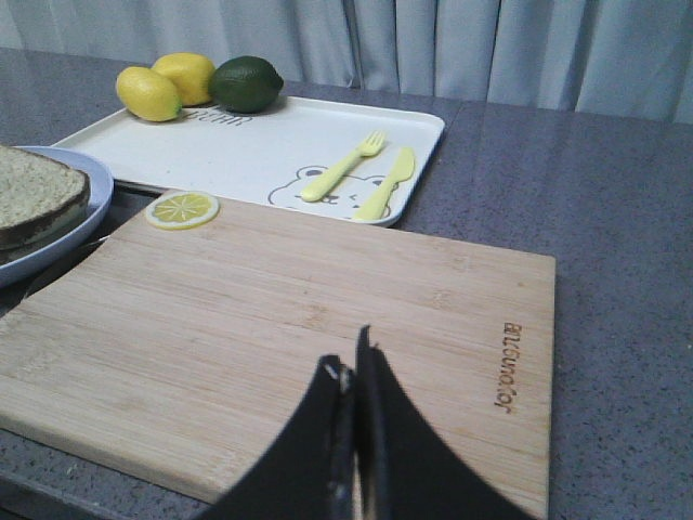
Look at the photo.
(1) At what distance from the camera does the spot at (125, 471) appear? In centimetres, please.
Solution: 26.3 cm
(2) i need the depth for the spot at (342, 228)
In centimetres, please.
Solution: 41.7 cm
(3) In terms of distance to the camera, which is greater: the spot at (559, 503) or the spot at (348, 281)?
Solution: the spot at (348, 281)
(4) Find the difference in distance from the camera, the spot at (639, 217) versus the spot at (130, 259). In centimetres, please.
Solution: 7.4 cm
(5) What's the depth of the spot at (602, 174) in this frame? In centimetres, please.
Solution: 52.9 cm
